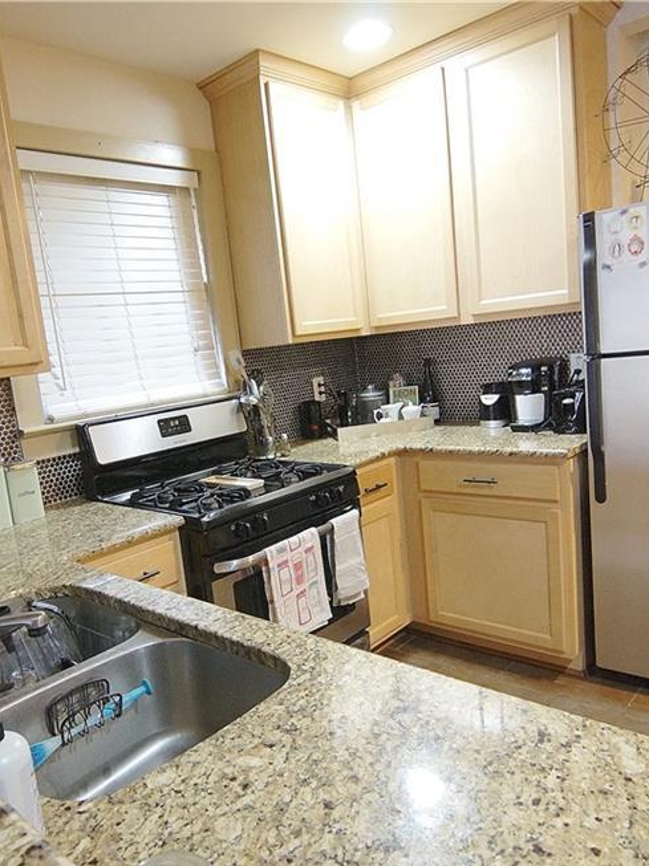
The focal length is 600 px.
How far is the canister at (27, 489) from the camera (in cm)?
195.0
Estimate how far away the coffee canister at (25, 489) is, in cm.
195.0
